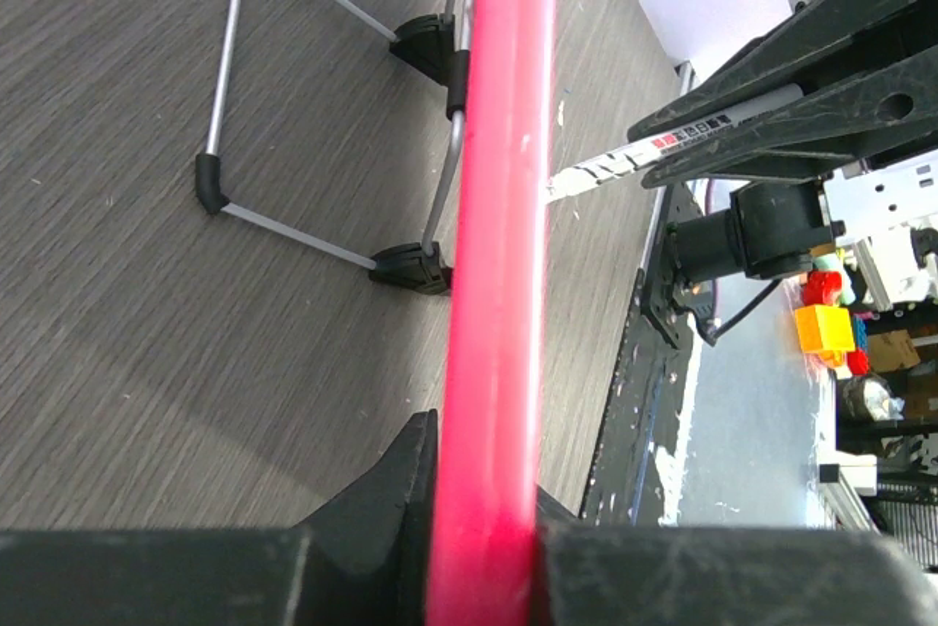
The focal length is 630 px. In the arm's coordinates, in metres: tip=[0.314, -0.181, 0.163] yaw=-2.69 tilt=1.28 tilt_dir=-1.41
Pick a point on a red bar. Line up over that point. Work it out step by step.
Red bar: at (493, 390)
Where the gripper would land: (186, 474)
Gap right in the image ≈ -0.055 m (measured in the arm's xy plane; from this camera angle, the point appears right of the landing spot)
Gap up in the image ≈ -0.011 m (measured in the arm's xy plane; from this camera angle, the point appears above the landing spot)
Image right, in the arm's axes = (cos(yaw), sin(yaw)) = (cos(-2.69), sin(-2.69)) = (-0.900, -0.436)
Image up, in the arm's axes = (-sin(yaw), cos(yaw)) = (0.436, -0.900)
Move = gap right · image right + gap up · image up = -0.055 · (-0.900, -0.436) + (-0.011) · (0.436, -0.900) = (0.045, 0.034) m
Target = tip + move = (0.314, -0.181) + (0.045, 0.034) = (0.359, -0.147) m
Length of the move = √(0.045² + 0.034²) = 0.056 m
Lined up to begin with (within 0.02 m)? 0.056 ≥ 0.02, so no
